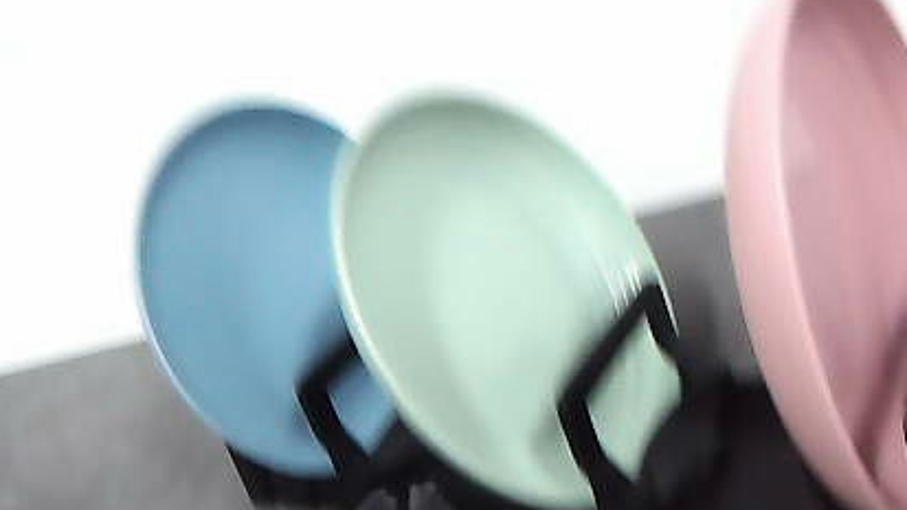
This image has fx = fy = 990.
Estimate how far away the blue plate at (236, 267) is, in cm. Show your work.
Physical size ≈ 18.3 cm
Edges: (240, 448), (244, 105)
Apparent size = √((244 − 240)² + (448 − 105)²) = 343 px
Depth = focal length × physical size ÷ apparent size = 990 × 18.3 ÷ 343 = 52.8 cm
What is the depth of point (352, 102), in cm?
75.0
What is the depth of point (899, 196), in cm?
41.4
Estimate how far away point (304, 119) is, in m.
0.560
